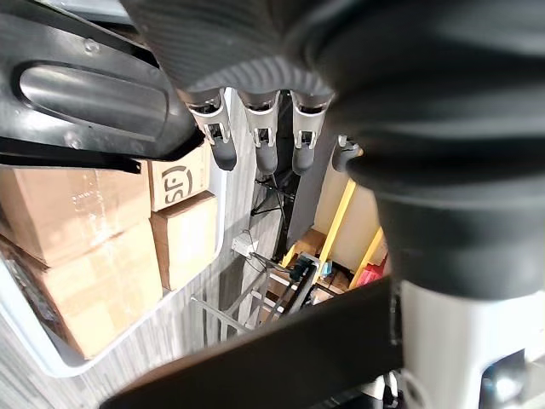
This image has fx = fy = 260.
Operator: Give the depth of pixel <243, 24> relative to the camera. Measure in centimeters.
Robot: Maybe 6.0 cm.
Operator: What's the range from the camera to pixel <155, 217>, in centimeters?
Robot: Looks like 47.0 cm.
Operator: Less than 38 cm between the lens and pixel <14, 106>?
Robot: Yep
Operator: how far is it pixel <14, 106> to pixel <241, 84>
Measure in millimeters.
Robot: It comes to 259 mm.
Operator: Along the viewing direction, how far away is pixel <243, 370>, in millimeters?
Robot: It's roughly 87 mm from the lens.
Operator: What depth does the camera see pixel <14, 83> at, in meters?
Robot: About 0.213 m from the camera.
